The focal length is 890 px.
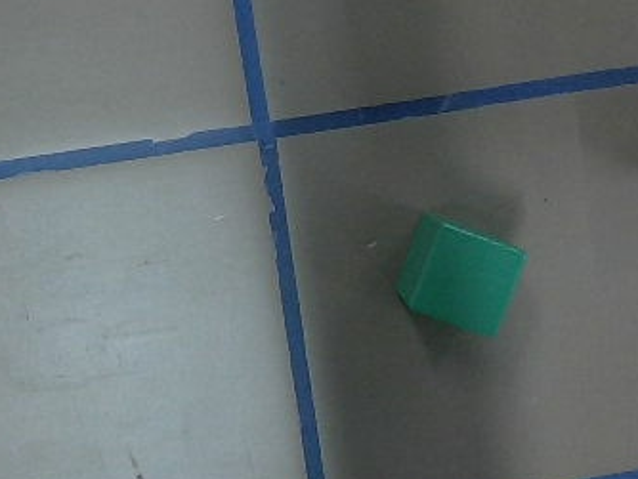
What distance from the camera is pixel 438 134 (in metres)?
0.503

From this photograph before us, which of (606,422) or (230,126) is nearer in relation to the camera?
(230,126)

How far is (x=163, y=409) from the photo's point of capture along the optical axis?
515 millimetres

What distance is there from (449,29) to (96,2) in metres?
0.196

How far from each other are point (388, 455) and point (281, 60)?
0.239 metres

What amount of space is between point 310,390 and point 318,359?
0.062 ft

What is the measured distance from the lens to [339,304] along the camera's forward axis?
51.4 centimetres

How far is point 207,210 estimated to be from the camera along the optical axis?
1.634 ft

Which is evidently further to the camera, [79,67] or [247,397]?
[247,397]

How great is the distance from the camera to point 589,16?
0.500 meters

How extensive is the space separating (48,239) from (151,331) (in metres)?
0.079

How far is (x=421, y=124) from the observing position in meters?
0.501

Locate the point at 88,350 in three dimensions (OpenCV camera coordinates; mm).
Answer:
(-132, 64, 505)

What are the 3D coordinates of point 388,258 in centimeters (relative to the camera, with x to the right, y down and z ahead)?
(4.0, 1.1, 51.2)

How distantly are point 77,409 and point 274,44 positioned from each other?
0.780ft

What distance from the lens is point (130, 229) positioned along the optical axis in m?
0.496

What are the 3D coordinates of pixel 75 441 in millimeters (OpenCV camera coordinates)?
(-142, 118, 513)

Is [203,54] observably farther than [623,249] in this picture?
No

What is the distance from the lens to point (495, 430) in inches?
21.04

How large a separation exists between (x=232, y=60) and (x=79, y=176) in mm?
108

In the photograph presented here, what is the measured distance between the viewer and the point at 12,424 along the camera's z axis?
20.00 inches
